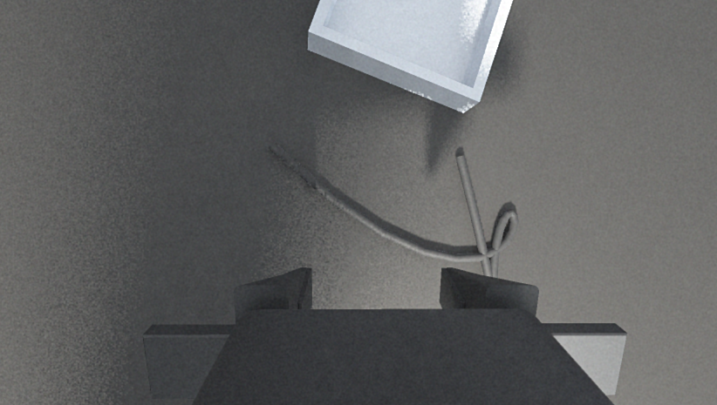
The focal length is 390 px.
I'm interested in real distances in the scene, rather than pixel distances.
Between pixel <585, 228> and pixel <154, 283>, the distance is 230 mm.
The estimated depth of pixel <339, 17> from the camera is 202 mm.
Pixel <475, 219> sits 205 mm from the camera.
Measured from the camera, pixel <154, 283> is 185 mm away.
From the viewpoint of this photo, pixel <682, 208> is 230 mm away.
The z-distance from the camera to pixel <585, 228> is 220 mm.
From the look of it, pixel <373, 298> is 200 mm from the camera.
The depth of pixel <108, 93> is 186 mm.
